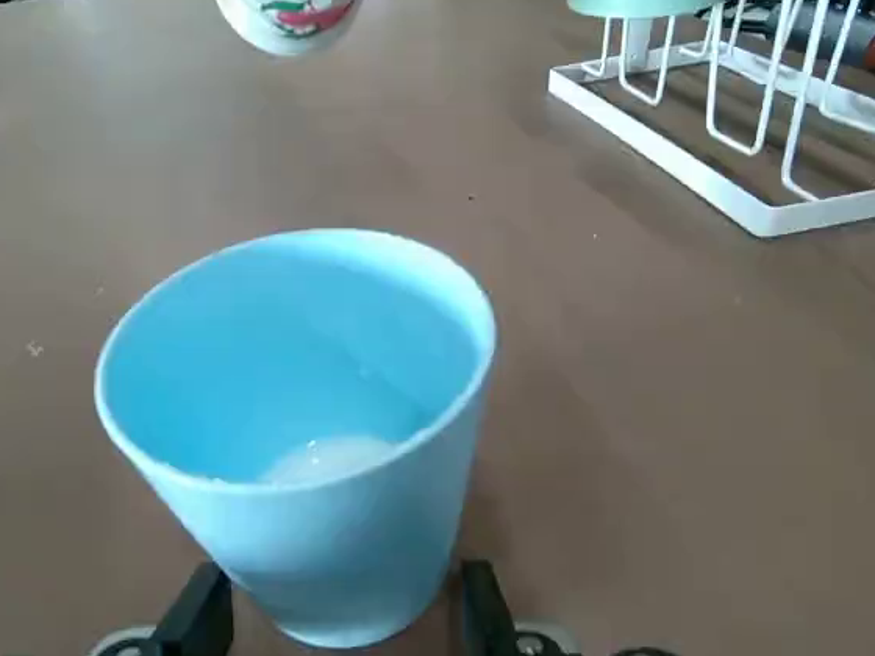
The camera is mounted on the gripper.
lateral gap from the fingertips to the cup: Left: 5 mm.
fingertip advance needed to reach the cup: 17 mm.
